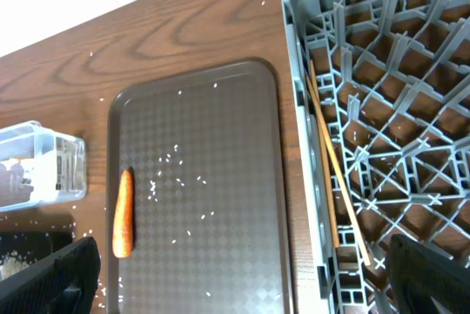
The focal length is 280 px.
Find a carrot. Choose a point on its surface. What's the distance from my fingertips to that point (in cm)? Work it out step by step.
Where the fingertips would meet: pixel (242, 259), depth: about 9.5 cm
Carrot: pixel (122, 236), depth: about 43.9 cm
Forward = object depth - fingertip depth = 43.9 - 9.5 = 34.4 cm
Right of the fingertips: about -18.8 cm
Down from the fingertips: about 9.2 cm
Distance = sqrt(forward^2 + right^2 + down^2) = sqrt(34.4^2 + (-18.8)^2 + 9.2^2) = 40.3 cm
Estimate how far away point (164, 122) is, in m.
0.465
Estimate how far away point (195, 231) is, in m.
0.422
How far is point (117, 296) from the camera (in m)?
0.455
